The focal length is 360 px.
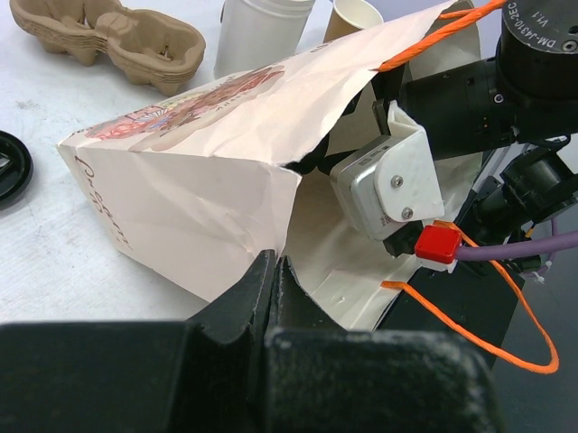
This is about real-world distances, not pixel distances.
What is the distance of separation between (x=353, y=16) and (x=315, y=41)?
0.266ft

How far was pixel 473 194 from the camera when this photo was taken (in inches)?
21.66

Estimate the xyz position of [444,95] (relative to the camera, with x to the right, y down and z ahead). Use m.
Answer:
(0.095, -0.076, 0.212)

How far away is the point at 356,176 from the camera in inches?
6.49

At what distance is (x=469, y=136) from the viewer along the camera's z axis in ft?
0.712

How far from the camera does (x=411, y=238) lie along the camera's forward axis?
192mm

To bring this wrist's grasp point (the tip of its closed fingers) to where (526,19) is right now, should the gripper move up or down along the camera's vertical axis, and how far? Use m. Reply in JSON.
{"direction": "up", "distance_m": 0.103}

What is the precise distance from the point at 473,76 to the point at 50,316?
36.9 centimetres

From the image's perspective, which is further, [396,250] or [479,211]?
[479,211]

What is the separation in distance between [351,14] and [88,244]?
1.764ft

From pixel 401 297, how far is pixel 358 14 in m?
0.468

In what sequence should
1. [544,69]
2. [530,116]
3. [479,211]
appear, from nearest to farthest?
1. [544,69]
2. [530,116]
3. [479,211]

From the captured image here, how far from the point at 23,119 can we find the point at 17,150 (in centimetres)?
6.8

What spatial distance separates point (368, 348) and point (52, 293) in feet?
1.175

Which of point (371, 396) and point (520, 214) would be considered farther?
point (520, 214)

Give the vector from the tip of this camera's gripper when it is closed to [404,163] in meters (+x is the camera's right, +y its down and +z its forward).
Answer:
(0.060, -0.044, 0.019)

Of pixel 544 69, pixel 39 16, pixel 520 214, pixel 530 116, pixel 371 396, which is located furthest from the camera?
pixel 520 214

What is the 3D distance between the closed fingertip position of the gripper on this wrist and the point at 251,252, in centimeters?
2.0

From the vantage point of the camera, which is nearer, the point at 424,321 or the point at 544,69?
the point at 544,69

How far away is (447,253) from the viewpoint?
0.587 ft

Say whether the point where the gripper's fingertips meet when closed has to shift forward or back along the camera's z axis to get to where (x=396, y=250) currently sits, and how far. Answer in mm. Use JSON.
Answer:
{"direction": "forward", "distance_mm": 49}

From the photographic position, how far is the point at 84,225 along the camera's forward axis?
0.351 metres

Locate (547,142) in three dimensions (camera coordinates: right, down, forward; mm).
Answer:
(311, -93, 419)

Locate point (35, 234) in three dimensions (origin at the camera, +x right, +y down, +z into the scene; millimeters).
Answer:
(-238, 14, 333)

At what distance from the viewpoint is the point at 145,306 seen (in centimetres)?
33.2

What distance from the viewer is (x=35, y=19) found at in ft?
1.313

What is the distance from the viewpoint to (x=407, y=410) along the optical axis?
29 millimetres
